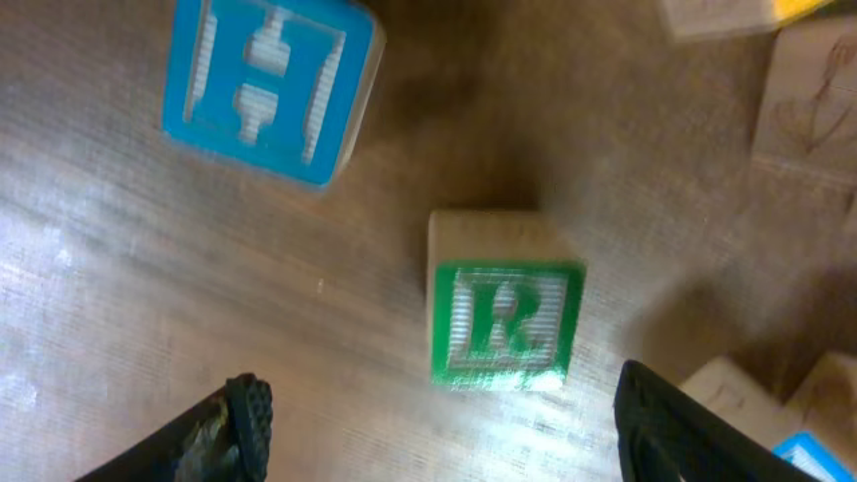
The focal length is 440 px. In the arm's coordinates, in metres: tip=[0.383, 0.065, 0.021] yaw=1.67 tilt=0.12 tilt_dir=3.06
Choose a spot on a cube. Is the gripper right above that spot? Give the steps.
Cube: pixel (506, 272)
Where the gripper would land: (423, 322)
Offset right in the image ≈ 0.016 m
Offset up in the image ≈ 0.030 m
Image right, in the arm's axes = (cos(yaw), sin(yaw)) = (cos(1.67), sin(1.67)) = (-0.099, 0.995)
Image up, in the arm's axes = (-sin(yaw), cos(yaw)) = (-0.995, -0.099)
Move = offset right · image right + offset up · image up = 0.016 · (-0.099, 0.995) + 0.030 · (-0.995, -0.099) = (-0.031, 0.013) m
Target = tip + move = (0.383, 0.065) + (-0.031, 0.013) = (0.352, 0.078) m
Length of the move = √((-0.031)² + 0.013²) = 0.034 m
Lined up (within 0.02 m)? 0.034 ≥ 0.02, so no
